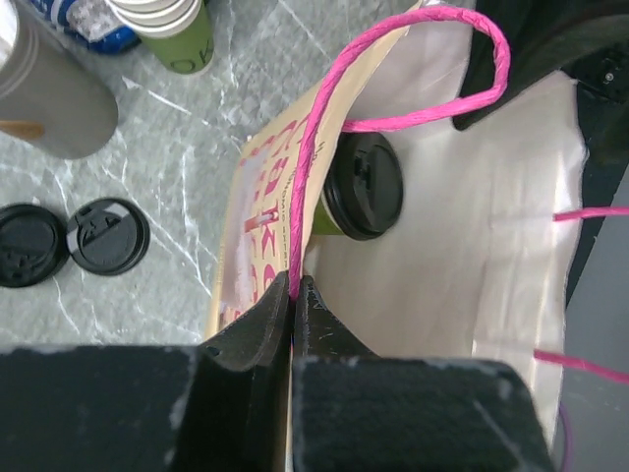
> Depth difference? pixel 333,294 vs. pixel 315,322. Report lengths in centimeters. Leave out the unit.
26.8
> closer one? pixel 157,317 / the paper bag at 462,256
paper bag at 462,256
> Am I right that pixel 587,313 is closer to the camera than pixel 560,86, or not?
No
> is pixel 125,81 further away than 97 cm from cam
No
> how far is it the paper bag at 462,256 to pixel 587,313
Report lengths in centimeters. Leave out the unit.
27.0
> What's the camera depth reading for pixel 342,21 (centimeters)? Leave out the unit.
47.7
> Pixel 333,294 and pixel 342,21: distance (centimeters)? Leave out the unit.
34.4
